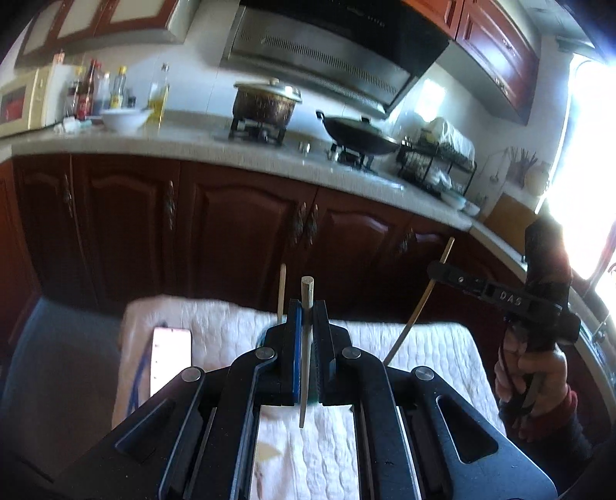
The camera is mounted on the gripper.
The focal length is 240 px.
Which one is farther, camera-wise: the lidded pot seen at (266, 101) or the dark wok seen at (360, 134)?
=> the dark wok
Is it the case that the oil bottle seen at (160, 96) is closer to the camera than the white bowl seen at (123, 117)?
=> no
Give me the depth of the range hood seen at (327, 49).
=> 74.3cm
how far is it the lidded pot seen at (266, 101) to the range hood seen at (327, 49)
=> 47.2cm
